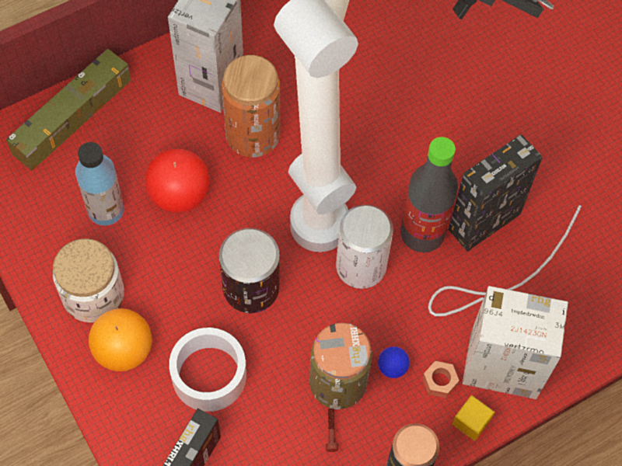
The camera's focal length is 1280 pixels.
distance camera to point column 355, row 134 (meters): 1.77
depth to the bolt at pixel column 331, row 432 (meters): 1.58
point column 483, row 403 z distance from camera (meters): 1.61
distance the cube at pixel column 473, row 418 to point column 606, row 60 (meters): 0.59
